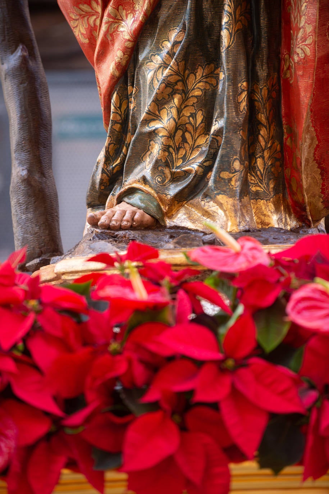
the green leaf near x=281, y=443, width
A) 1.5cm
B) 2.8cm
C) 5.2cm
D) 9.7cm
C
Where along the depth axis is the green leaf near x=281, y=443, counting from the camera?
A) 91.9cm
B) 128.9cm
A
